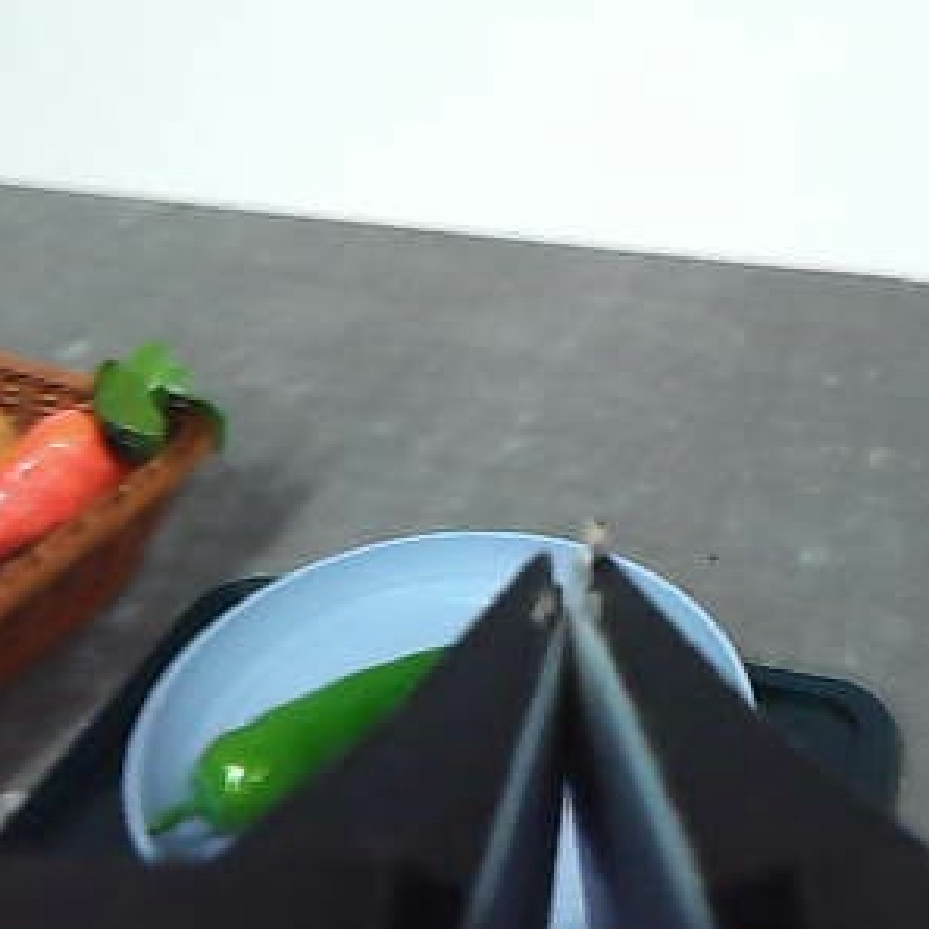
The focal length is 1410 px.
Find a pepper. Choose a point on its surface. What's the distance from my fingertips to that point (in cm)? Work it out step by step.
Where the fingertips would meet: at (580, 656), depth ≈ 12.3 cm
Pepper: at (254, 761), depth ≈ 43.2 cm
Ahead = object depth - fingertip depth = 43.2 - 12.3 = 30.9 cm
Right of the fingertips ≈ -9.7 cm
Down from the fingertips ≈ 10.6 cm
Total distance = sqrt(ahead^2 + right^2 + down^2) = sqrt(30.9^2 + (-9.7)^2 + 10.6^2) = 34.1 cm
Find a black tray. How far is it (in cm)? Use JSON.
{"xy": [833, 720], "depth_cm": 48.4}
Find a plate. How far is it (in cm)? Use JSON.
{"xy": [380, 602], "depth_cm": 51.8}
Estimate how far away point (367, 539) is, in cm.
59.0
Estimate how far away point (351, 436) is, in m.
0.661
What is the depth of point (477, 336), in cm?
74.3
